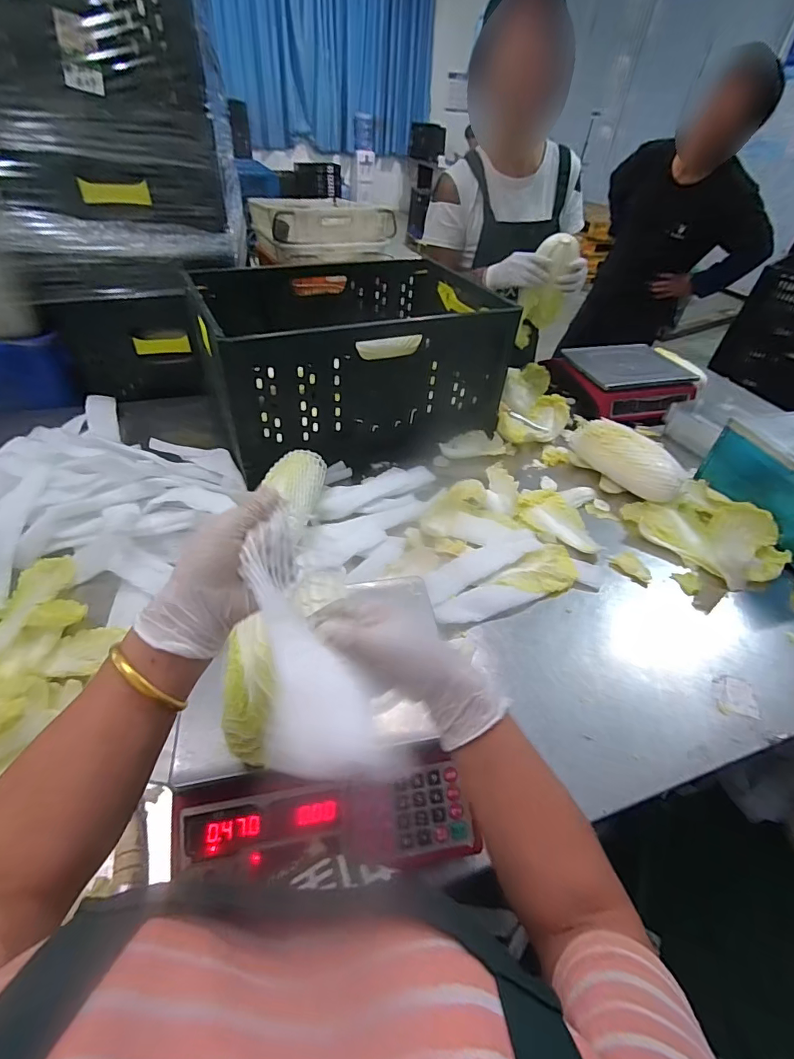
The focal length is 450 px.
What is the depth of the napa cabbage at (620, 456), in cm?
96.2
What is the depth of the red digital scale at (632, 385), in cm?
123.6
